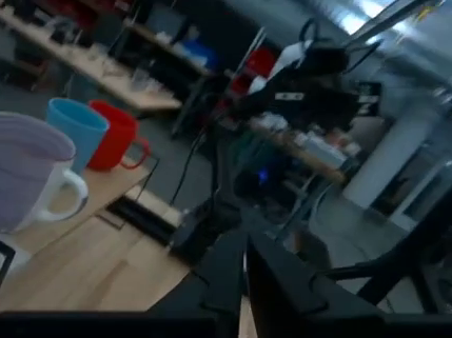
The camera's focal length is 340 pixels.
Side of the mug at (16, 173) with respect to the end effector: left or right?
Left.
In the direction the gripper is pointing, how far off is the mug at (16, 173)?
About 20 centimetres.
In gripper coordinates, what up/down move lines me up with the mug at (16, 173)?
Down: 4 centimetres.
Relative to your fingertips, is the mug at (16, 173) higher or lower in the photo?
Higher.
